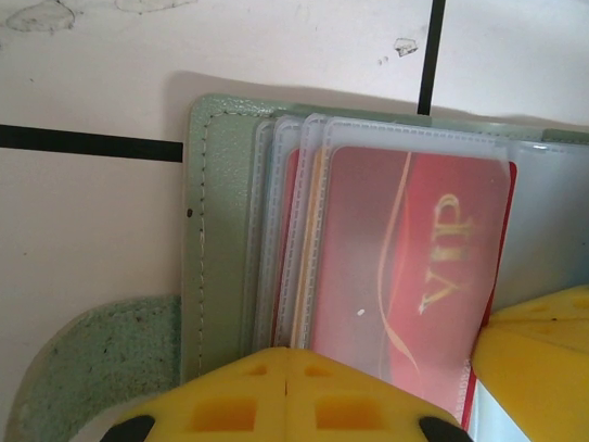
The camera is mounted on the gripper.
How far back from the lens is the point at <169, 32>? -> Measured from the camera, the point at <169, 32> is 0.080m away.
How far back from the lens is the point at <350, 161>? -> Measured from the camera, the point at <350, 161> is 0.093m away.
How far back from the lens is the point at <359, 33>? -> Measured from the camera, the point at <359, 33> is 0.096m away.
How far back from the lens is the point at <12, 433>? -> Measured from the camera, the point at <12, 433> is 0.081m away.
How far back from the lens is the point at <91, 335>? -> Measured from the camera, the point at <91, 335> is 0.083m away.
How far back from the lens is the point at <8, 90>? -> Measured from the camera, the point at <8, 90> is 0.071m away.
